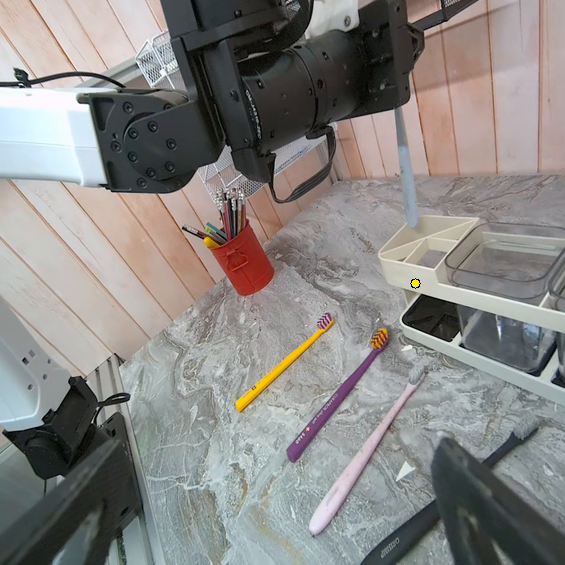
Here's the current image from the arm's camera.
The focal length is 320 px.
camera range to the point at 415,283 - 32.0cm
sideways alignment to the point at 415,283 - 13.3cm to the right
